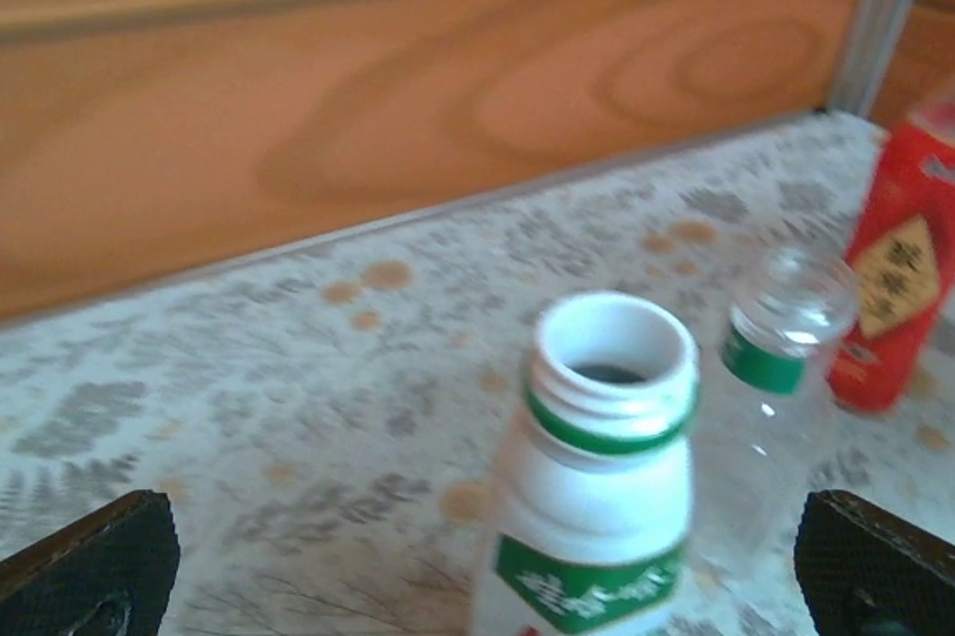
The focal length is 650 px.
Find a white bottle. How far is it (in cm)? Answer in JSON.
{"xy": [589, 508], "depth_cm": 15.3}
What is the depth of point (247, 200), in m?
0.53
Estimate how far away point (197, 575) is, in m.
0.31
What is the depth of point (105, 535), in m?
0.08
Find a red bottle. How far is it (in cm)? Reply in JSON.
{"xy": [935, 197], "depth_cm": 30.8}
